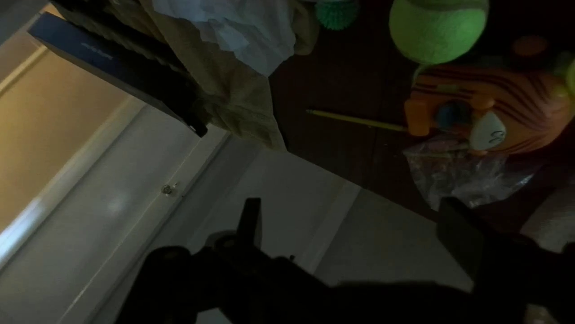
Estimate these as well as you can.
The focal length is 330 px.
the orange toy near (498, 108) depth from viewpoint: 24.2 centimeters
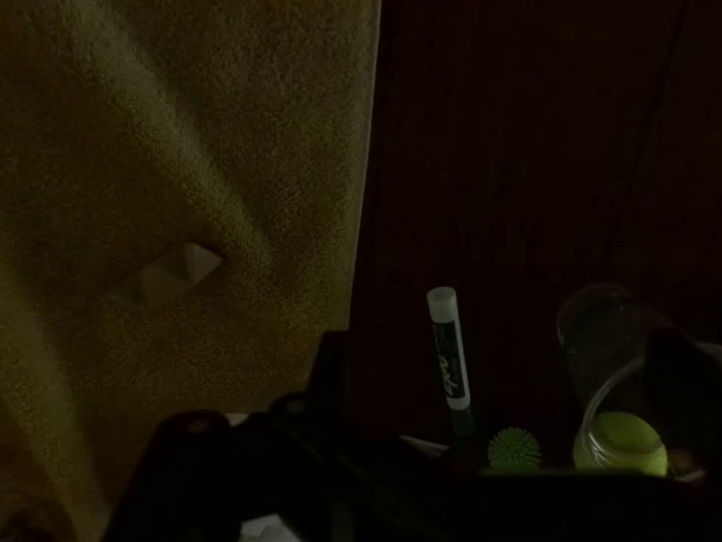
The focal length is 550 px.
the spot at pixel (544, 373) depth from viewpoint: 38.8 centimeters
